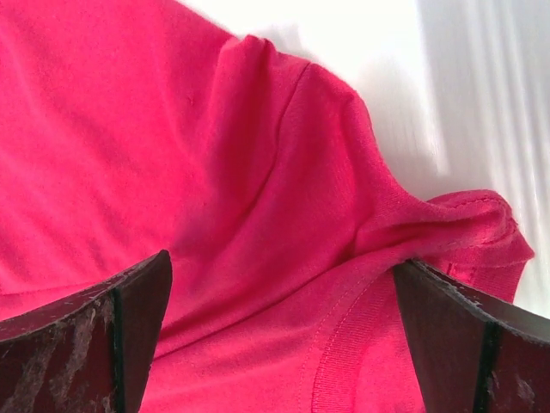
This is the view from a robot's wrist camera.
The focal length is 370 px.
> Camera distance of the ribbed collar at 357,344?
147 millimetres
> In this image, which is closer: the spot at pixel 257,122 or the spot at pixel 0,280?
The spot at pixel 257,122
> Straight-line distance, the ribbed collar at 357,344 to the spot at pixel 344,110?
92 millimetres
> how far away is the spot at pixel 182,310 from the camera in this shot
160 millimetres
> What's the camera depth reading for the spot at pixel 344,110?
137 millimetres
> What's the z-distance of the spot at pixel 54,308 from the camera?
91 millimetres
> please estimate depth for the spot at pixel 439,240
132 millimetres
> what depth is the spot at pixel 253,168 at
149 millimetres
